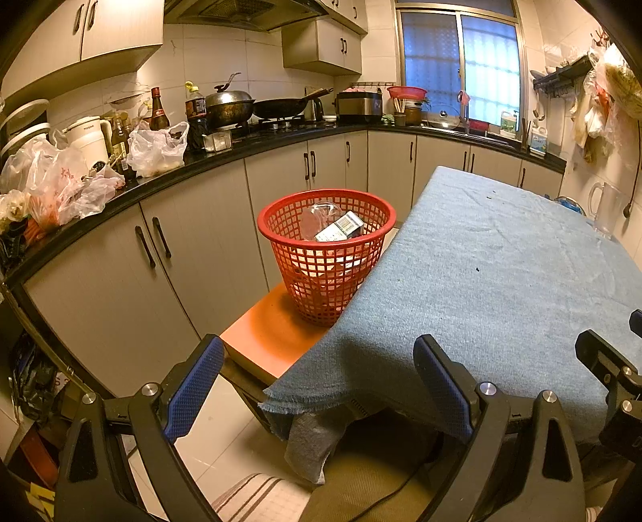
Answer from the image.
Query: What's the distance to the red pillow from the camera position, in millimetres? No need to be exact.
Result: I can't find the red pillow in this picture.
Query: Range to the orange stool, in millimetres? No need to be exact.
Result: 410 mm.
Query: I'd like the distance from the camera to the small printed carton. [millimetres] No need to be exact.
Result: 400 mm.
